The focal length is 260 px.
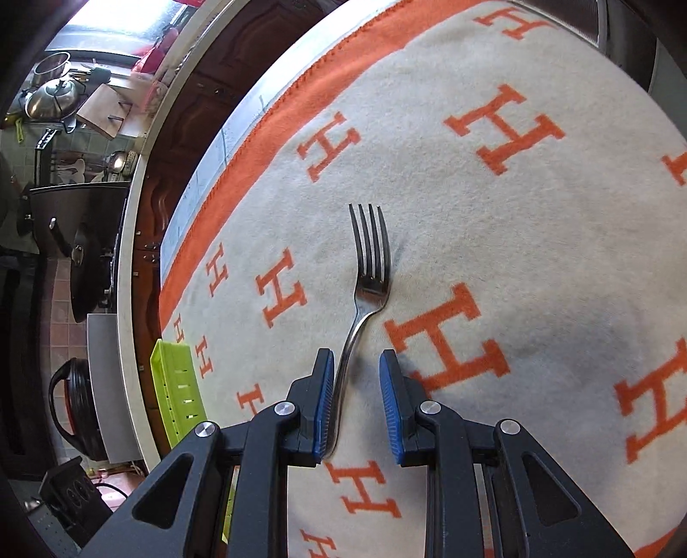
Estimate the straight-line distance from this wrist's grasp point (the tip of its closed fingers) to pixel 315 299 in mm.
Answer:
60

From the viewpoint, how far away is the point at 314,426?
7.1 cm

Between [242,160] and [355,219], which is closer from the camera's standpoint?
[355,219]

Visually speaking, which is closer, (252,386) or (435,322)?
(435,322)

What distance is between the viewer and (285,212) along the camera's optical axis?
194 mm

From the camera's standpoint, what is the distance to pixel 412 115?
0.432 feet

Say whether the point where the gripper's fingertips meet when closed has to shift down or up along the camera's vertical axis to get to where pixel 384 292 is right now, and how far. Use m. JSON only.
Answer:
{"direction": "up", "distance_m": 0.038}

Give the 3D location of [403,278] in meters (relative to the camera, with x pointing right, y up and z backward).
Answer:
(0.025, 0.008, -0.135)

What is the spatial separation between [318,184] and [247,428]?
0.16 m

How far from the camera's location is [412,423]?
2.97 inches

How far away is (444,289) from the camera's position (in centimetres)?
12.2

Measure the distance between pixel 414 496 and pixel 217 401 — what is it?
0.808 ft

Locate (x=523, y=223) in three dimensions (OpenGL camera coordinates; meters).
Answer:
(0.077, 0.033, -0.099)

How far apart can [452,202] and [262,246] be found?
0.513 ft

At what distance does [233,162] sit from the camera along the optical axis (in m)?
0.26

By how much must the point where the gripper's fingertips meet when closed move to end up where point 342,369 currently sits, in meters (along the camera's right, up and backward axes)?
(-0.009, -0.008, -0.023)

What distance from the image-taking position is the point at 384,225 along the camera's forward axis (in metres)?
0.14

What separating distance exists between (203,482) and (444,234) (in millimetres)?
136

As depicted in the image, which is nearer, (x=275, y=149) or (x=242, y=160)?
(x=275, y=149)

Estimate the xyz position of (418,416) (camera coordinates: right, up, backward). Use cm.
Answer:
(2.1, -4.0, -7.8)

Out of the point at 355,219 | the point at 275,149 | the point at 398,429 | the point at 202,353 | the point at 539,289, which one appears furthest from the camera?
the point at 202,353

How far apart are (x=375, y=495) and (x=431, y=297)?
0.441 feet

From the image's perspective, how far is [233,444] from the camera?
0.209 feet

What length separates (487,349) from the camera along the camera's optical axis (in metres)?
0.11

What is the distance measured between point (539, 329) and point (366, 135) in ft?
0.50

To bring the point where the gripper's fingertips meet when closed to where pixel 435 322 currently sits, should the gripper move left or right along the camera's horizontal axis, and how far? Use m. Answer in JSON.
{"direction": "right", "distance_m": 0.038}

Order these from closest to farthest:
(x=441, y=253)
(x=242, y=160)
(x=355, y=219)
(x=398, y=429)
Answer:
(x=398, y=429) < (x=441, y=253) < (x=355, y=219) < (x=242, y=160)
